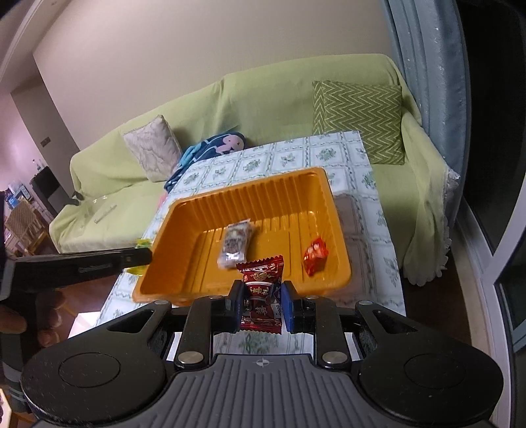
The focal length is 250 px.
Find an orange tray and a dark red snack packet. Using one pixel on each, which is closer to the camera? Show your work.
Orange tray: pixel (291, 208), depth: about 40.4 cm
Dark red snack packet: pixel (262, 275), depth: about 14.1 cm
Comparison: 14.1 < 40.4
Closer to the camera: dark red snack packet
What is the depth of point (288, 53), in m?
1.11
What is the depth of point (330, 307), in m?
0.09
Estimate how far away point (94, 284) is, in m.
1.76
